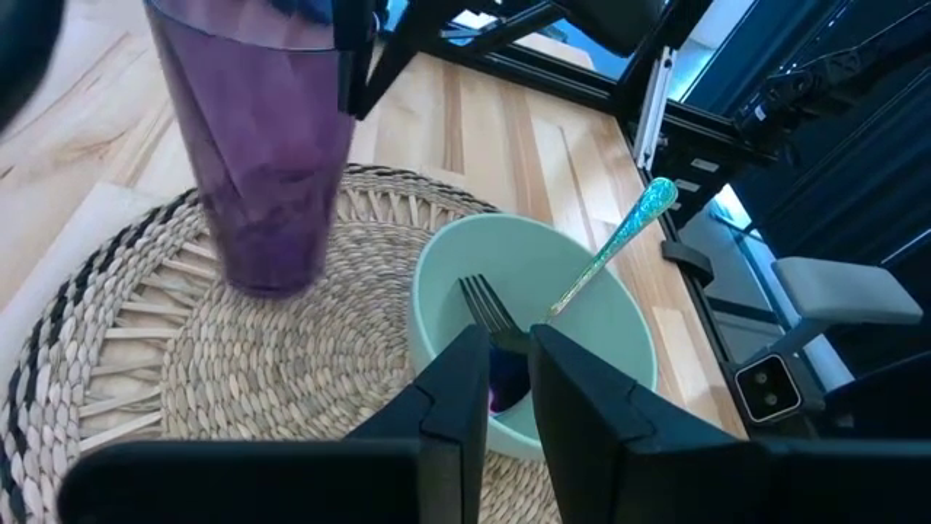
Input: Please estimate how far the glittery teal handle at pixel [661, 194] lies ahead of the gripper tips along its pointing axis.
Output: About 0.221 metres, forward only.
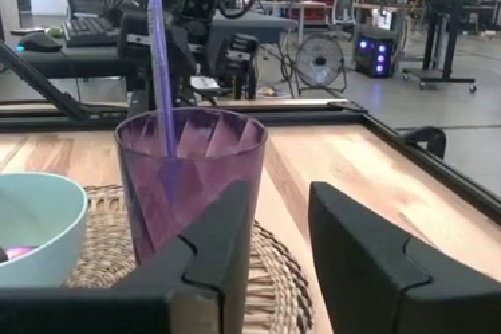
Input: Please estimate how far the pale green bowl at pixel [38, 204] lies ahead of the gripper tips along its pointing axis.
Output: About 0.238 metres, forward only.
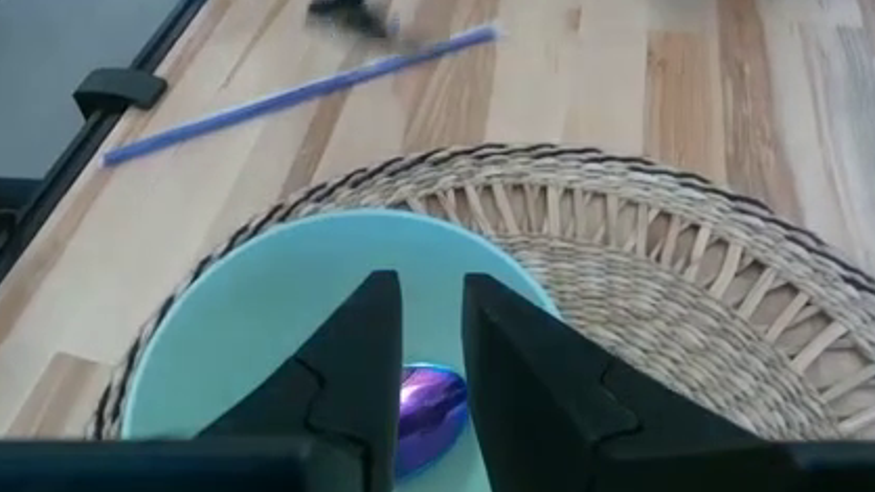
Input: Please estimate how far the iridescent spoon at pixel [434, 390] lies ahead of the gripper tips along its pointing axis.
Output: About 0.127 metres, forward only.
